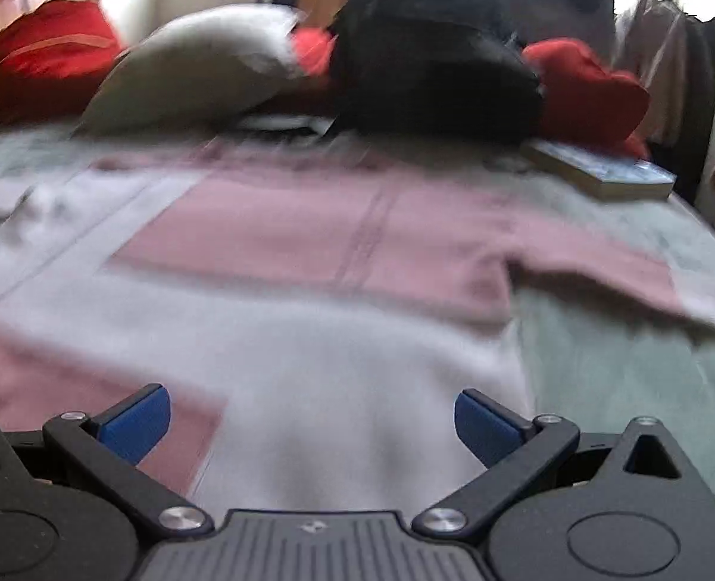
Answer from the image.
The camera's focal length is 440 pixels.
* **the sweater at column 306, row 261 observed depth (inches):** 11.8
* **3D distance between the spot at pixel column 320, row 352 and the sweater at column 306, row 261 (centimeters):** 9.2
